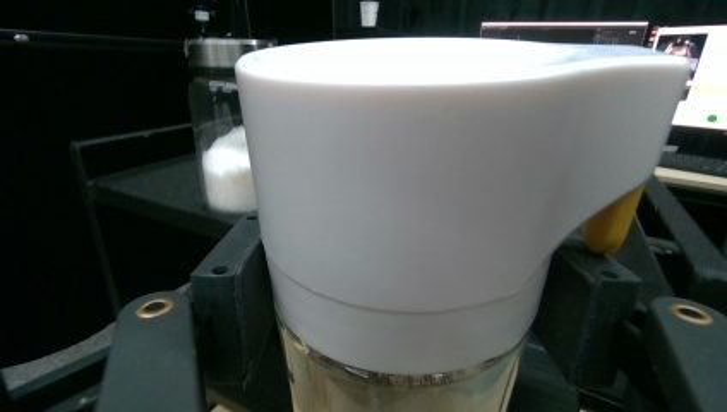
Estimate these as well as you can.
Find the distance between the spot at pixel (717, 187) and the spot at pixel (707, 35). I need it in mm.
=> around 812 mm
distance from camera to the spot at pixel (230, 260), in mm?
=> around 73 mm
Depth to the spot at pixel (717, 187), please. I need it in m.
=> around 1.167 m
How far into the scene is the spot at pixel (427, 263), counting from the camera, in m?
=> around 0.056 m
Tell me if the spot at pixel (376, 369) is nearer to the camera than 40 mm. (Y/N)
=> N
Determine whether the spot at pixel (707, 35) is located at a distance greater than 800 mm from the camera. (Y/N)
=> Y
